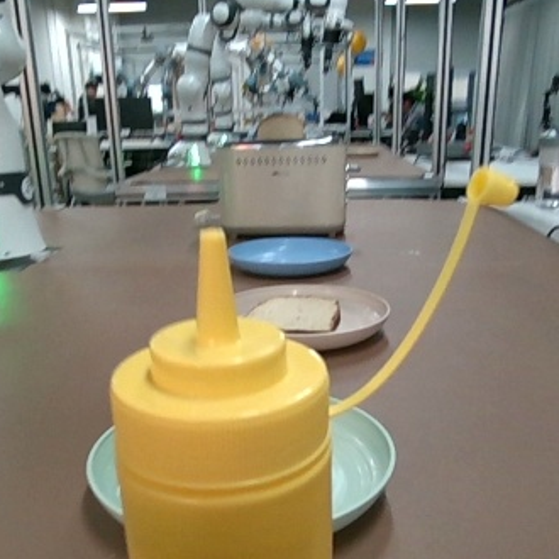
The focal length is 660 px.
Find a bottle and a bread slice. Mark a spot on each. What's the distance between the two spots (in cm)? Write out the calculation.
Bottle: at (219, 407), depth: about 16.0 cm
Bread slice: at (298, 314), depth: about 74.2 cm
Offset in the image plane: about 7.8 cm
Depth offset = 74.2 - 16.0 = 58.2 cm
Distance = sqrt(offset in the image plane^2 + depth offset^2) = sqrt(7.8^2 + 58.2^2) = 58.7 cm
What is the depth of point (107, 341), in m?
0.717
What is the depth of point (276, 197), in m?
1.247
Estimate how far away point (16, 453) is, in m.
0.483
